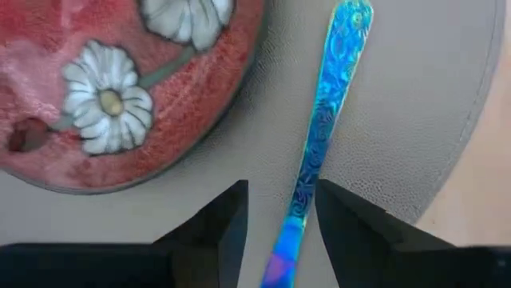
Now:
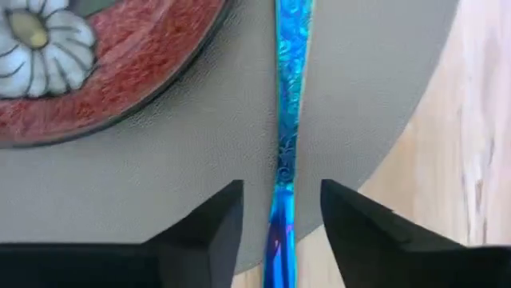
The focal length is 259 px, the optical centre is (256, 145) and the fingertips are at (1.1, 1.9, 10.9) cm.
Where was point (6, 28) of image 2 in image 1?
[98, 104]
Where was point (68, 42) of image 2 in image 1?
[135, 109]
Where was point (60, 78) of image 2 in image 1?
[128, 136]
